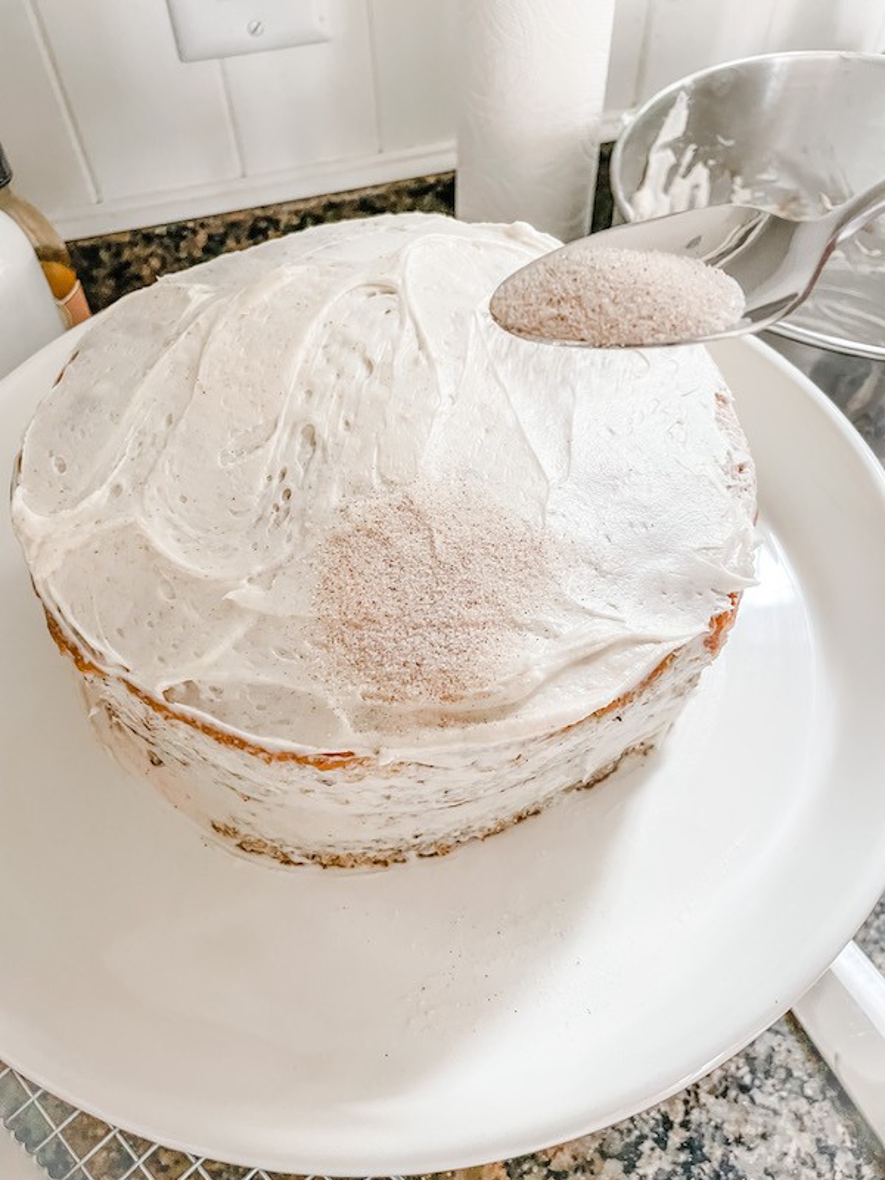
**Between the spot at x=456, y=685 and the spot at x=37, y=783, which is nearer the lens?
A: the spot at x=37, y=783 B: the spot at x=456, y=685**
B

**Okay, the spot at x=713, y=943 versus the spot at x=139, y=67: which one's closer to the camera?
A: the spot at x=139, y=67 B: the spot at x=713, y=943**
B

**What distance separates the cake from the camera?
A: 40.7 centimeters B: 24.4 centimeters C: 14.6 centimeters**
A

